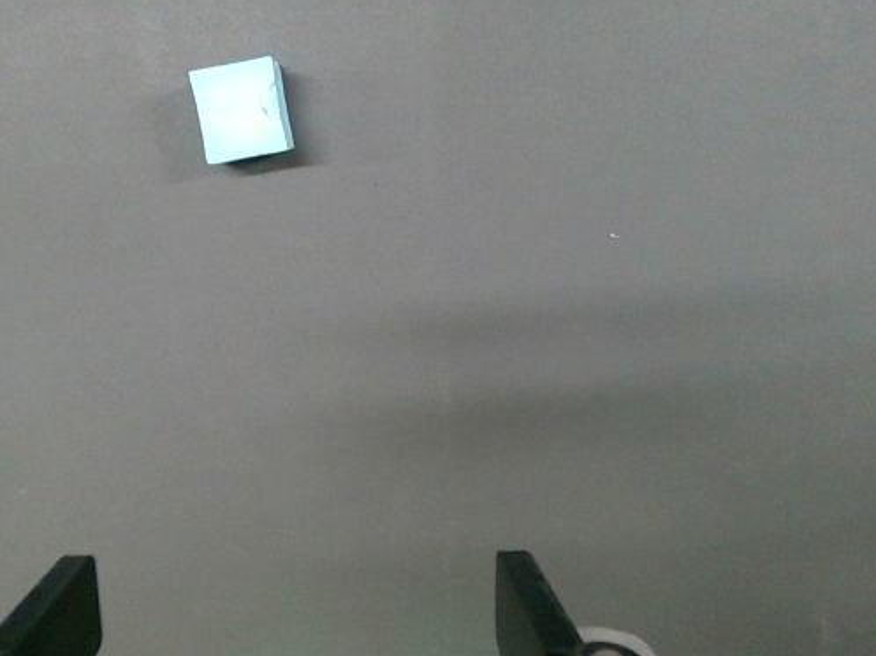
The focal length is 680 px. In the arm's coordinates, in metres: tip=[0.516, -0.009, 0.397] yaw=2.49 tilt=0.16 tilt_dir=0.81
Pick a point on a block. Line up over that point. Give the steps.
Block: pixel (241, 102)
Spot straight below the gripper: (338, 293)
Error right in the image ≈ -0.062 m
Error up in the image ≈ 0.144 m
Image right, in the arm's axes = (cos(yaw), sin(yaw)) = (cos(2.49), sin(2.49)) = (-0.795, 0.606)
Image up, in the arm's axes = (-sin(yaw), cos(yaw)) = (-0.606, -0.795)
Move = error right × image right + error up × image up = -0.062 × (-0.795, 0.606) + 0.144 × (-0.606, -0.795) = (-0.038, -0.152) m
Target = tip + move = (0.516, -0.009) + (-0.038, -0.152) = (0.478, -0.161) m
Distance to move = √((-0.038)² + (-0.152)²) = 0.157 m
Lined up to begin with (within 0.02 m)? 0.157 ≥ 0.02, so no
